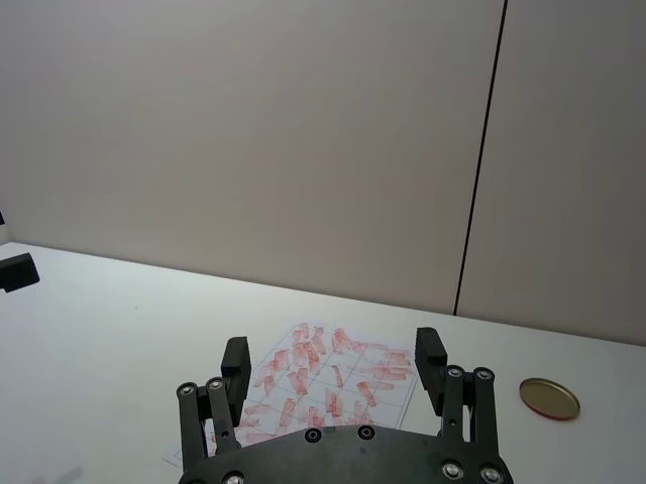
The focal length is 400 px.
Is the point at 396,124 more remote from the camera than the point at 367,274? No.
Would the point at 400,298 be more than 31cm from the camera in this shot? Yes.
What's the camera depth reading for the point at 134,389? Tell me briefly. Maybe 49.8cm.
